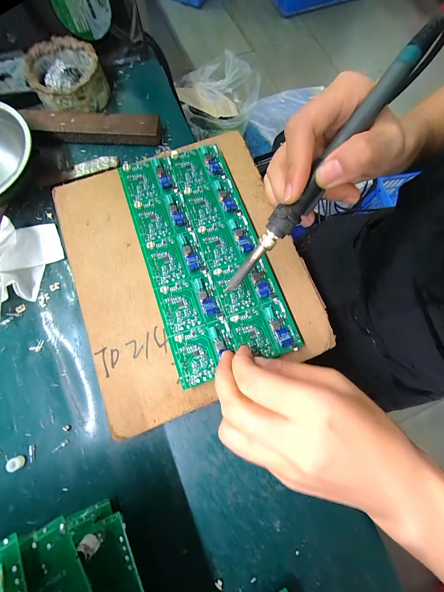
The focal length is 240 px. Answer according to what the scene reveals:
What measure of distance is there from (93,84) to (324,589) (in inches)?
21.24

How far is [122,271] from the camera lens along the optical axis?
0.231 metres

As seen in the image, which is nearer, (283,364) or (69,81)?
(283,364)

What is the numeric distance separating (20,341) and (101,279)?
0.099 metres

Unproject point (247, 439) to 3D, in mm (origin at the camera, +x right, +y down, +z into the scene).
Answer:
(15, 83, 137)

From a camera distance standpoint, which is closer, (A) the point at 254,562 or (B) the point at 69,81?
(A) the point at 254,562

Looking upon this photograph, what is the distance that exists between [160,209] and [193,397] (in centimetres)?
17.9

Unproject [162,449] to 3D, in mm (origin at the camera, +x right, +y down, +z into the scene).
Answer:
(-52, 135, 209)

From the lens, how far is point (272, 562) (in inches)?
7.41

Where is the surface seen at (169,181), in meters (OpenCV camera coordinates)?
(-0.052, -0.114, 0.236)

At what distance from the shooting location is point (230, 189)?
0.239 metres

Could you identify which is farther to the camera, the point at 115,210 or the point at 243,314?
the point at 115,210

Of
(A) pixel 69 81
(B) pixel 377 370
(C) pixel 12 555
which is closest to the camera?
(C) pixel 12 555

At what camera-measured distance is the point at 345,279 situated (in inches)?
13.86

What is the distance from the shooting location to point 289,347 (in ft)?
0.652

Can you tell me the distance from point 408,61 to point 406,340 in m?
0.291

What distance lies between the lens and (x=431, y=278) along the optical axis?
0.237m

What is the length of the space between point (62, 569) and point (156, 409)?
94 mm

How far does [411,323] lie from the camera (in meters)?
0.292

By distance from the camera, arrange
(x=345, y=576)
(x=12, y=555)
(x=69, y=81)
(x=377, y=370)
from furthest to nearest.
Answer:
1. (x=377, y=370)
2. (x=69, y=81)
3. (x=345, y=576)
4. (x=12, y=555)

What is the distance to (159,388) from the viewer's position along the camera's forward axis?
0.673 ft

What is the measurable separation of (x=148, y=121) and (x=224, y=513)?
1.325 feet

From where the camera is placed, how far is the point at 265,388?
137 mm
